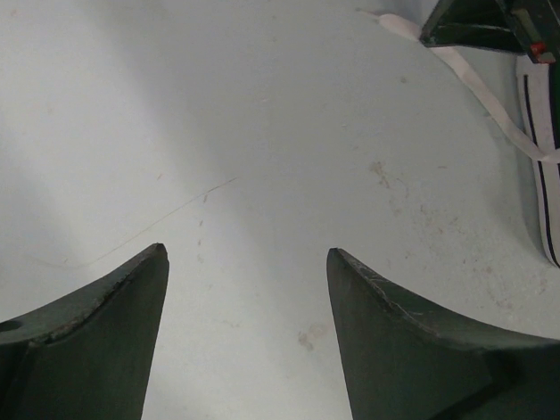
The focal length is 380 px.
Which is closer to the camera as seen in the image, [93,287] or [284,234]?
[93,287]

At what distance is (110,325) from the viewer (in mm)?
89

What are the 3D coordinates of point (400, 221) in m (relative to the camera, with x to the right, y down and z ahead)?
(0.098, 0.010, 0.324)

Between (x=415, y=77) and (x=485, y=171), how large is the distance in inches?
3.95

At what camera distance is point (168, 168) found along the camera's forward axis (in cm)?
28.1

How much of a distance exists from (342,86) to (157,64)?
14.0cm

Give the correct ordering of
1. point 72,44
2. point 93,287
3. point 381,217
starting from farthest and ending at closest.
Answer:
point 381,217 > point 72,44 > point 93,287

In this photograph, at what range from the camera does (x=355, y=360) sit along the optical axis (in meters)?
0.113

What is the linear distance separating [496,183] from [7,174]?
385mm

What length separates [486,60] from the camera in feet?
1.047

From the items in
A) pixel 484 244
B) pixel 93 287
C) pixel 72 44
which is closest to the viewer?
pixel 93 287

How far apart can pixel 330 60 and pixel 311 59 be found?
0.58 inches

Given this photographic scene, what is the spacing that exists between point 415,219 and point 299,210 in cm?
10.0

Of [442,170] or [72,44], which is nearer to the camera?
[72,44]

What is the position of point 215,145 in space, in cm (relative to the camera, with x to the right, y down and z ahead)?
(-4.9, -4.8, 28.6)

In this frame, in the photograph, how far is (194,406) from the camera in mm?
311

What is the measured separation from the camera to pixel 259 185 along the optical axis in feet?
0.974

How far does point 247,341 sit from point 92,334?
0.810 ft

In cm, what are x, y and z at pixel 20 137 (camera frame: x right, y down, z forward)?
(-18.6, -5.2, 25.8)

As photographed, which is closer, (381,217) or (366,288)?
(366,288)

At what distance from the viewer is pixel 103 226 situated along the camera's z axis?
277mm

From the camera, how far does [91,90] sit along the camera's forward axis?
26.3 cm

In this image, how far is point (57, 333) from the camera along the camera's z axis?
6.7 centimetres
